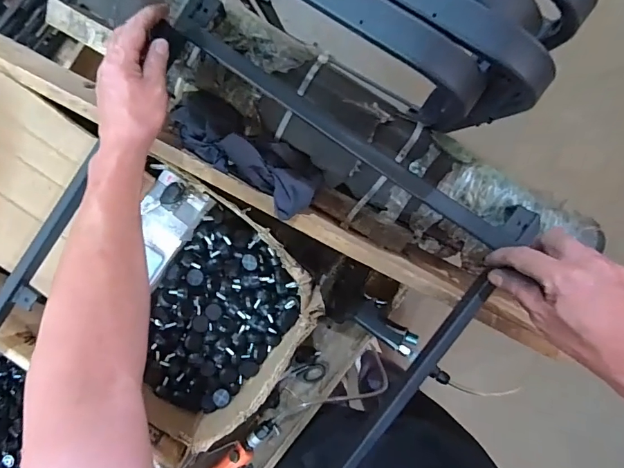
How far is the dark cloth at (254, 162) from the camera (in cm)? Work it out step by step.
Edges: (178, 103), (311, 201)
Real size ~ 22.0 cm
Size in the image = sqrt((311 - 178)**2 + (201 - 103)**2) = 165 px
Focal length ~ 420 px
Distance = focal length * real size / size in the image = 420 * 22.0 / 165 = 56.0 cm
